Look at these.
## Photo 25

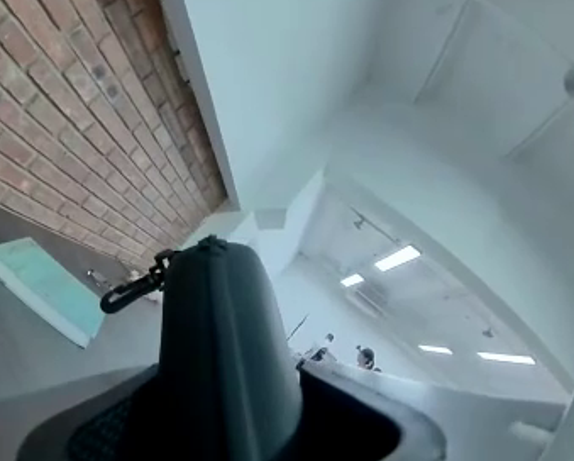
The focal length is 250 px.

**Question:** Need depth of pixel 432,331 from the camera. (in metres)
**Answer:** 5.43

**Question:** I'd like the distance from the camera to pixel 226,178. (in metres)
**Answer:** 1.31

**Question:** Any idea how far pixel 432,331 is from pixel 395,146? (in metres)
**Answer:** 5.18

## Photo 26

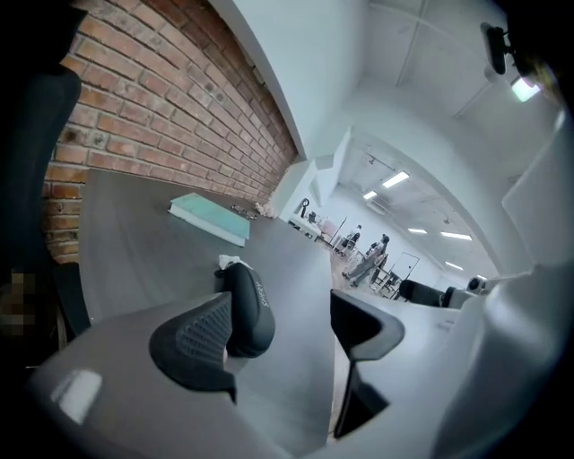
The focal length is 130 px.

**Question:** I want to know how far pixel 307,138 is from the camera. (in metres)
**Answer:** 1.07

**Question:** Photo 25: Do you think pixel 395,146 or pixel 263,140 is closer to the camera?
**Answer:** pixel 263,140

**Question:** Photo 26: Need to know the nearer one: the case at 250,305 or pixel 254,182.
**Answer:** case at 250,305

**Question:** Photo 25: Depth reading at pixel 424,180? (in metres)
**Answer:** 1.89

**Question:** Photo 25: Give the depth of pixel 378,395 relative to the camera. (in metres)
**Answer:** 0.08

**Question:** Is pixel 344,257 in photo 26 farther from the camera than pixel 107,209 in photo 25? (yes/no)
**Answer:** Yes.

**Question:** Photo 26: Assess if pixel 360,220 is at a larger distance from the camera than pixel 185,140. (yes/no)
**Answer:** Yes.

